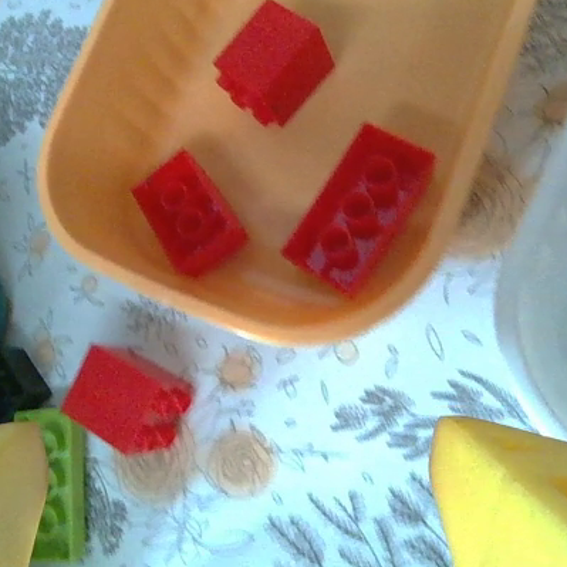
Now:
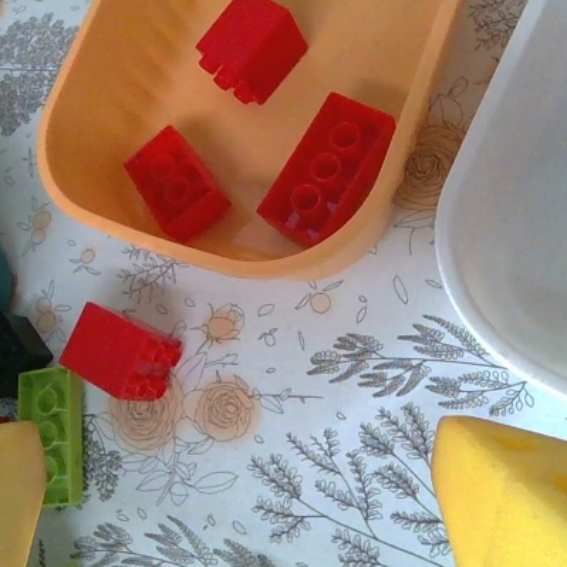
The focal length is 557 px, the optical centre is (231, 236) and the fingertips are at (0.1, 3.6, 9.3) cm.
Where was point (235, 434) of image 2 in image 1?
[250, 490]
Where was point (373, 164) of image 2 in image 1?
[411, 205]
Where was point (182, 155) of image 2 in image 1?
[196, 183]
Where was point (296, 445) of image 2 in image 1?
[317, 507]
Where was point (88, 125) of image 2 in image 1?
[93, 144]
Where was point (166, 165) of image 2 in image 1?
[179, 193]
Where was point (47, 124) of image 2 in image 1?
[49, 142]
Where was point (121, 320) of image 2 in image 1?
[127, 363]
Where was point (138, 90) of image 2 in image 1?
[148, 106]
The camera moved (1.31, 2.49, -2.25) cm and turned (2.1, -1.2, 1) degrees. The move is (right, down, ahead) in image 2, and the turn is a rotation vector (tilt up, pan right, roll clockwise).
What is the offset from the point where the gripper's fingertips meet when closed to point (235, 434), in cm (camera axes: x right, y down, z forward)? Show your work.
Same point in image 1: (250, 490)
Lens distortion: small
With the camera's turn undone = (250, 490) rotated by (-2.1, 1.2, -1) degrees = (267, 515)
Disparity in y = 515 - 434 = 81 px
Pixels from centre = 515 - 236 = 279 px
Depth = (focal length * move down - pixels from centre * move ahead) / disparity = (557 * 2.49 - 279 * (-2.25)) / 81 = (1386.93 - (-627.75)) / 81 = 2014.68 / 81 = 24.9 cm
Right of the camera = (x - centre x) * depth / focal length = (235 - 231) * 24.9 / 557 = 0.2 cm
Down from the camera = (y - centre y) * depth / focal length = (434 - 236) * 24.9 / 557 = 8.9 cm
From the fingertips = (right, down, depth) - fingertips = (0.2, 8.9, 24.9) - (0.1, 3.6, 9.3) = (0.1, 5.3, 15.6) cm
Between the fingers? no
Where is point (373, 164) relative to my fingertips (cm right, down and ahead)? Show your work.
Same point in image 1: (411, 205)
Lens distortion: small
With the camera's turn undone = (411, 205) rotated by (-2.1, 1.2, -1) degrees = (423, 222)
Disparity in y = 222 - 164 = 58 px
Pixels from centre = 222 - 236 = -14 px
Depth = (focal length * move down - pixels from centre * move ahead) / disparity = (557 * 2.49 - (-14) * (-2.25)) / 58 = (1386.93 - 31.5) / 58 = 1355.43 / 58 = 23.4 cm
Right of the camera = (x - centre x) * depth / focal length = (373 - 231) * 23.4 / 557 = 6.0 cm
Down from the camera = (y - centre y) * depth / focal length = (164 - 236) * 23.4 / 557 = -3.0 cm
From the fingertips = (right, down, depth) - fingertips = (6.0, -3.0, 23.4) - (0.1, 3.6, 9.3) = (5.9, -6.6, 14.1) cm
Between the fingers? no
